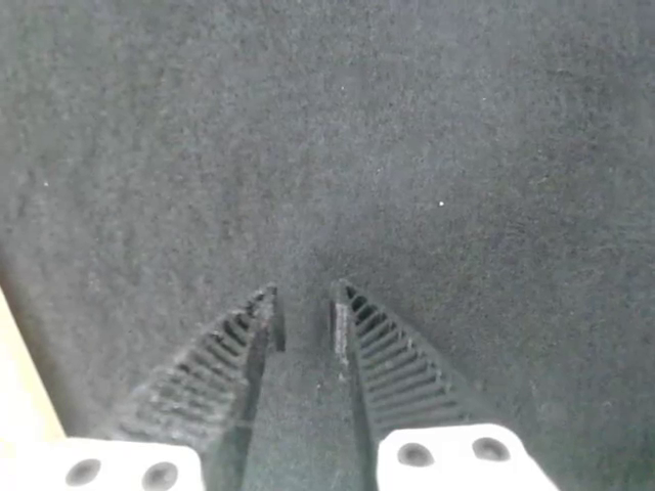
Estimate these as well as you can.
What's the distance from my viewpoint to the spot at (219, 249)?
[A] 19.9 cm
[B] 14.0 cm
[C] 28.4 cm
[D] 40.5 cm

B

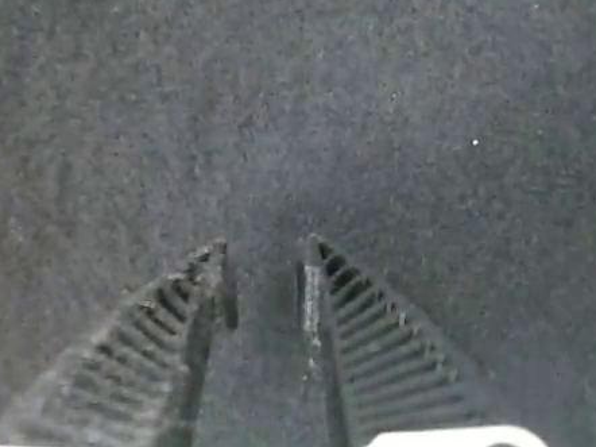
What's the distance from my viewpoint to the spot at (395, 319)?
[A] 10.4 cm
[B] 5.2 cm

A

